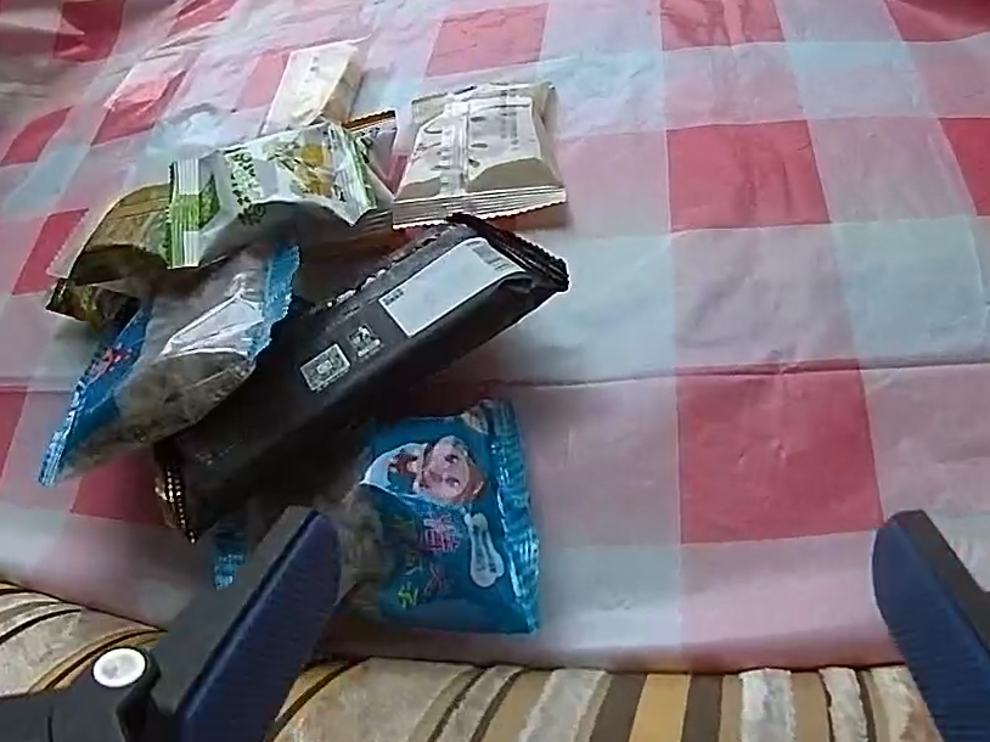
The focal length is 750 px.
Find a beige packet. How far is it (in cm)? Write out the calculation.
Position in the image: (477, 145)
Endpoints: (408, 158), (553, 144)
Apparent size = sqrt((553 - 408)^2 + (158 - 144)^2) = 146 px
True size: about 5.7 cm
Distance from the camera = focal length * true size / apparent size = 750 * 5.7 / 146 = 29.3 cm
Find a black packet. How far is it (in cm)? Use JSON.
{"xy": [342, 364], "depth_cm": 19.8}
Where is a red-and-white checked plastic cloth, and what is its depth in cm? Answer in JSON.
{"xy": [957, 200], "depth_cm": 25.2}
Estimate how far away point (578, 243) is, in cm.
26.2
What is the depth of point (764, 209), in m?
0.260
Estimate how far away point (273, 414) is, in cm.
18.9
